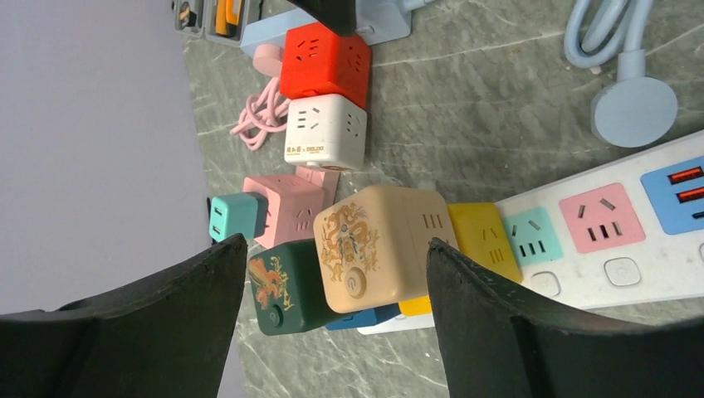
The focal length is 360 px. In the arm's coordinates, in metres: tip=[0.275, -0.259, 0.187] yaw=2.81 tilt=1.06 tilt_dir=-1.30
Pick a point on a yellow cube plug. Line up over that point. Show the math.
Yellow cube plug: pixel (486, 240)
Spot straight below the gripper: (379, 235)
Error right in the image ~ 0.012 m
Error up in the image ~ -0.013 m
Image right, in the arm's axes = (cos(yaw), sin(yaw)) = (cos(2.81), sin(2.81)) = (-0.946, 0.326)
Image up, in the arm's axes = (-sin(yaw), cos(yaw)) = (-0.326, -0.946)
Move = error right * image right + error up * image up = 0.012 * (-0.946, 0.326) + (-0.013) * (-0.326, -0.946) = (-0.007, 0.016) m
New position = tip + move = (0.275, -0.259) + (-0.007, 0.016) = (0.268, -0.243) m
Length of the move = sqrt((-0.007)**2 + 0.016**2) = 0.017 m
Lined up before the move (within 0.02 m)? 0.017 < 0.02, so yes
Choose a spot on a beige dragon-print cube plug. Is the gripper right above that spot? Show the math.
Beige dragon-print cube plug: pixel (382, 249)
Spot straight below the gripper: (379, 235)
Error right in the image ~ 0.002 m
Error up in the image ~ -0.007 m
Image right, in the arm's axes = (cos(yaw), sin(yaw)) = (cos(2.81), sin(2.81)) = (-0.946, 0.326)
Image up, in the arm's axes = (-sin(yaw), cos(yaw)) = (-0.326, -0.946)
Move = error right * image right + error up * image up = 0.002 * (-0.946, 0.326) + (-0.007) * (-0.326, -0.946) = (0.000, 0.007) m
New position = tip + move = (0.275, -0.259) + (0.000, 0.007) = (0.275, -0.252) m
Length of the move = sqrt(0.000**2 + 0.007**2) = 0.007 m
Lined up (within 0.02 m)? 0.007 < 0.02, so yes
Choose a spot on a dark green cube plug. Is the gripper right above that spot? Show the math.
Dark green cube plug: pixel (281, 286)
Spot straight below the gripper: (379, 235)
Error right in the image ~ -0.080 m
Error up in the image ~ -0.043 m
Image right, in the arm's axes = (cos(yaw), sin(yaw)) = (cos(2.81), sin(2.81)) = (-0.946, 0.326)
Image up, in the arm's axes = (-sin(yaw), cos(yaw)) = (-0.326, -0.946)
Move = error right * image right + error up * image up = -0.080 * (-0.946, 0.326) + (-0.043) * (-0.326, -0.946) = (0.090, 0.015) m
New position = tip + move = (0.275, -0.259) + (0.090, 0.015) = (0.365, -0.244) m
Length of the move = sqrt(0.090**2 + 0.015**2) = 0.091 m
Lined up (within 0.02 m)? 0.091 >= 0.02, so no
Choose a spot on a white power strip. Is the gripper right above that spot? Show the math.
White power strip: pixel (598, 240)
Spot straight below the gripper: (379, 235)
Error right in the image ~ 0.064 m
Error up in the image ~ -0.010 m
Image right, in the arm's axes = (cos(yaw), sin(yaw)) = (cos(2.81), sin(2.81)) = (-0.946, 0.326)
Image up, in the arm's axes = (-sin(yaw), cos(yaw)) = (-0.326, -0.946)
Move = error right * image right + error up * image up = 0.064 * (-0.946, 0.326) + (-0.010) * (-0.326, -0.946) = (-0.057, 0.030) m
New position = tip + move = (0.275, -0.259) + (-0.057, 0.030) = (0.218, -0.229) m
Length of the move = sqrt((-0.057)**2 + 0.030**2) = 0.064 m
Lined up (within 0.02 m)? 0.064 >= 0.02, so no
